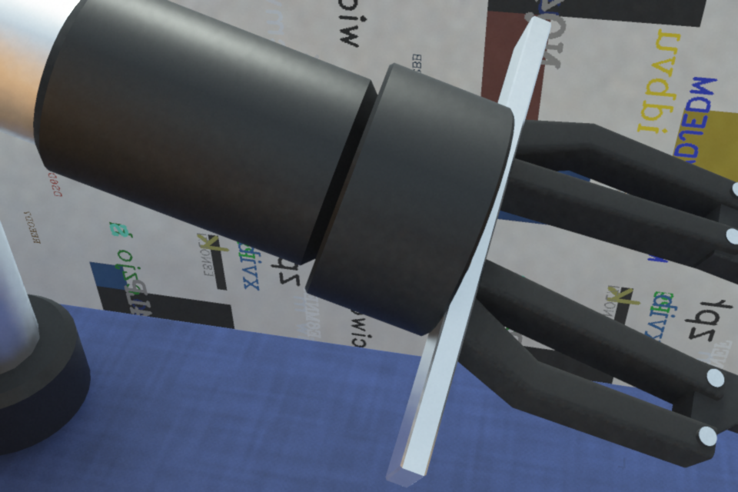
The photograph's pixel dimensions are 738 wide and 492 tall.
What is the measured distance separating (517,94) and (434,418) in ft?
0.305

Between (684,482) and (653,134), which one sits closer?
(684,482)

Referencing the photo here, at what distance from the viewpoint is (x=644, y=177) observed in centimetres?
23.9

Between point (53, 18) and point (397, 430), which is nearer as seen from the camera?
point (53, 18)

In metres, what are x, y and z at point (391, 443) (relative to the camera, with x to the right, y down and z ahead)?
(0.010, 0.083, 0.369)

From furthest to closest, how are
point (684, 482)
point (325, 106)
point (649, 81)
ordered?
point (649, 81) → point (684, 482) → point (325, 106)

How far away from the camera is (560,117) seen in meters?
0.566

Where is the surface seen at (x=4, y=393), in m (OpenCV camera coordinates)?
(-0.144, 0.058, 0.348)

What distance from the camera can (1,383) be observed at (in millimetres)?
351

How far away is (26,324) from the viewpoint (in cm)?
35.8

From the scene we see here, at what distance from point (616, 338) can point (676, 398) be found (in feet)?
0.084

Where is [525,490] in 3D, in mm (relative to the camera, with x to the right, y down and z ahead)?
(62, 98, 351)

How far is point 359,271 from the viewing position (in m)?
0.202

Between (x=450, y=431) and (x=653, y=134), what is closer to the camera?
(x=450, y=431)

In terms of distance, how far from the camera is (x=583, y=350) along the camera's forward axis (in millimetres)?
218

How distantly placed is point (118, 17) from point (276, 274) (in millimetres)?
516

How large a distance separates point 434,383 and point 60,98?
106 mm

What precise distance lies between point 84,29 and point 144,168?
1.32 inches

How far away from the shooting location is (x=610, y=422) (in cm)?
20.5

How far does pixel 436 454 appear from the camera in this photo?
1.196ft

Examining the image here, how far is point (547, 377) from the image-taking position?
20.5cm

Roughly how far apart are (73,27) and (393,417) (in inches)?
9.17

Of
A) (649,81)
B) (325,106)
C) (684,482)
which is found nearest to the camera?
(325,106)
